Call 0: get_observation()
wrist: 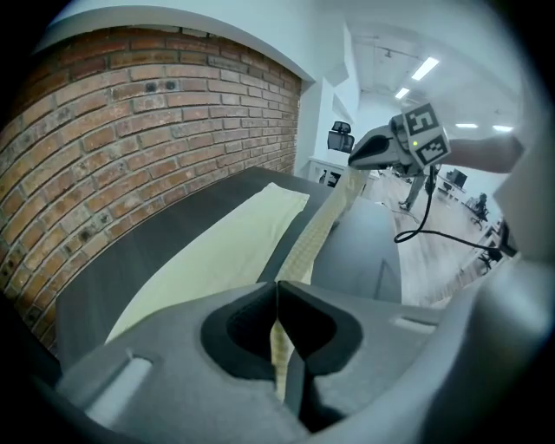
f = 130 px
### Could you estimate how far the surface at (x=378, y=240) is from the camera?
Roughly 36.5 cm.

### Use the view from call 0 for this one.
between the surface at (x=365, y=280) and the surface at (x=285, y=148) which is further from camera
The surface at (x=285, y=148).

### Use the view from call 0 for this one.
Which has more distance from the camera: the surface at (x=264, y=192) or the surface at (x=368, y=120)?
The surface at (x=368, y=120).

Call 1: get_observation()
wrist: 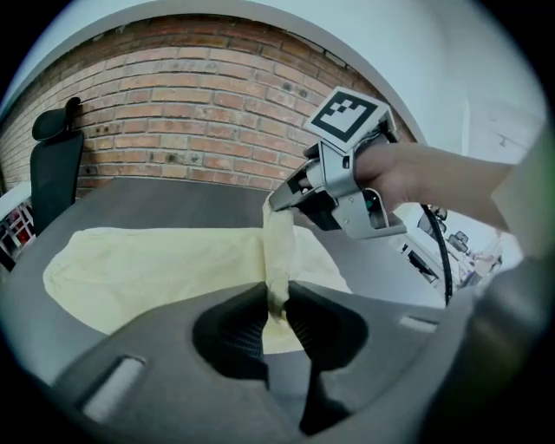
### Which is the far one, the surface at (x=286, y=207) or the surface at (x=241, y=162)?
The surface at (x=241, y=162).

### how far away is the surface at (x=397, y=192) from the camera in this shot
Roughly 10.3 cm.

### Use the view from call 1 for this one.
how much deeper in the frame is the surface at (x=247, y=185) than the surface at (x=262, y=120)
Roughly 12.5 cm.

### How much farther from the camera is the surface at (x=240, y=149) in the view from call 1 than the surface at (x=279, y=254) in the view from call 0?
14.9 cm.

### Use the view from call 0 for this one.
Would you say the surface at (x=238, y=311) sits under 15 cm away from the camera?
Yes.

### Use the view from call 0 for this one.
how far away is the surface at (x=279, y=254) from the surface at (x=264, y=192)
Roughly 30.5 cm.

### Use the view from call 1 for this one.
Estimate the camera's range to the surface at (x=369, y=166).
Roughly 11.0 cm.

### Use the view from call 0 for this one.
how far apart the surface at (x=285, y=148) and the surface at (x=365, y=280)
Roughly 111.9 cm.

